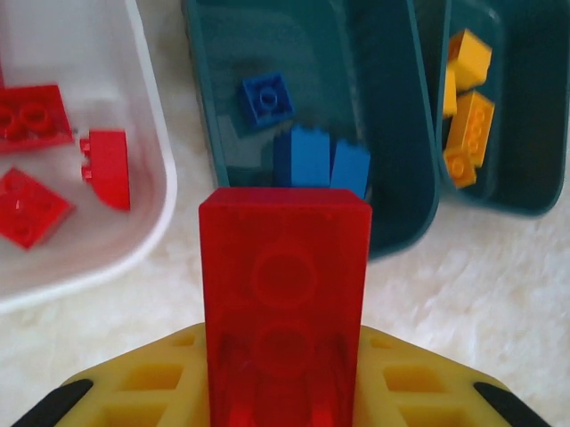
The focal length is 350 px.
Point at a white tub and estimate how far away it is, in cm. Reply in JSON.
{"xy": [84, 46], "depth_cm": 22.3}
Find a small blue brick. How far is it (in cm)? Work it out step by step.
Location: (264, 95)
Endpoints: (257, 76), (273, 124)
Span in pixels = sqrt((273 - 257)^2 + (124 - 76)^2) = 51 px
Physical span ≈ 3.5 cm
Depth = focal length * physical span / span in pixels = 350 * 3.5 / 51 = 24.0 cm
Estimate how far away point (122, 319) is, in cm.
23.1
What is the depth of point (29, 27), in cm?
21.2
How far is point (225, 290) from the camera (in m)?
0.064
